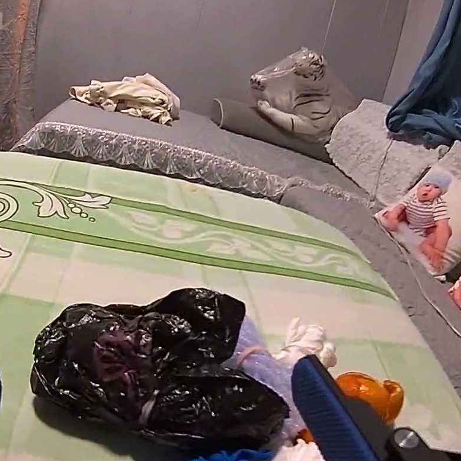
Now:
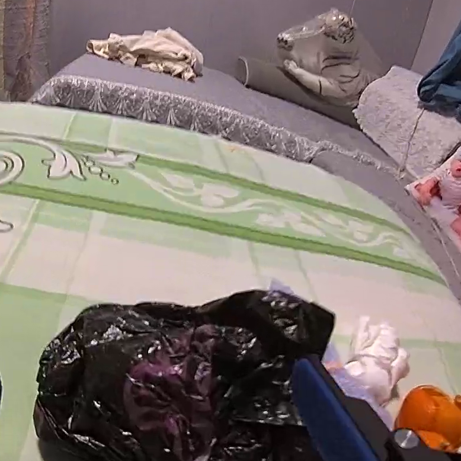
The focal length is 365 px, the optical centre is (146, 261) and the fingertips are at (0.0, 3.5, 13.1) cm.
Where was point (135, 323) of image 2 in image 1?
[102, 313]
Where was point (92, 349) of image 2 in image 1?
[72, 329]
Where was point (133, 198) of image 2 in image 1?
[106, 232]
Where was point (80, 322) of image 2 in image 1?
[64, 315]
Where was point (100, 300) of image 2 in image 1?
[79, 302]
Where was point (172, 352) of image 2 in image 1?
[125, 329]
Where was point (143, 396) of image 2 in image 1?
[105, 356]
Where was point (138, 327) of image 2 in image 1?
[104, 315]
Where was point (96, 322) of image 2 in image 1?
[75, 313]
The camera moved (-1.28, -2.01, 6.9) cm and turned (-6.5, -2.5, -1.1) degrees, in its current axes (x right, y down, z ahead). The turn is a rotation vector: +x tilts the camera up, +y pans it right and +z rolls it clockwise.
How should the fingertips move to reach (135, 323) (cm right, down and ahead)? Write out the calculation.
Match in image 1: (102, 313)
Lens distortion: small
Corrected for the turn = (102, 313) rotated by (6.5, 2.5, 1.1) degrees = (118, 270)
Shift in y = 270 − 323 = -53 px
Pixels from centre = 270 − 261 = 9 px
Depth = (focal length × move down − pixels from centre × move ahead) / shift = (365 × (-2.01) − 9 × 6.9) / (-53) = (-733.65 − 62.1) / (-53) = -795.75 / (-53) = 15.0 cm
Right of the camera = (x − centre x) × depth / focal length = (135 − 146) × 15.0 / 365 = -0.5 cm
Down from the camera = (y − centre y) × depth / focal length = (323 − 261) × 15.0 / 365 = 2.5 cm
Offset = (right, down, depth) − fingertips = (-0.5, 2.5, 15.0) − (0.0, 3.5, 13.1) = (-0.5, -1.0, 1.9) cm
Between the fingers? no
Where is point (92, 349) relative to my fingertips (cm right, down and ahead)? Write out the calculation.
Match in image 1: (72, 329)
Lens distortion: small
Corrected for the turn = (72, 329) rotated by (6.5, 2.5, 1.1) degrees = (89, 285)
Shift in y = 285 − 349 = -64 px
Pixels from centre = 285 − 261 = 24 px
Depth = (focal length × move down − pixels from centre × move ahead) / shift = (365 × (-2.01) − 24 × 6.9) / (-64) = (-733.65 − 165.6) / (-64) = -899.25 / (-64) = 14.1 cm
Right of the camera = (x − centre x) × depth / focal length = (92 − 146) × 14.1 / 365 = -2.1 cm
Down from the camera = (y − centre y) × depth / focal length = (349 − 261) × 14.1 / 365 = 3.4 cm
Offset = (right, down, depth) − fingertips = (-2.1, 3.4, 14.1) − (0.0, 3.5, 13.1) = (-2.1, -0.1, 1.0) cm
Between the fingers? maybe
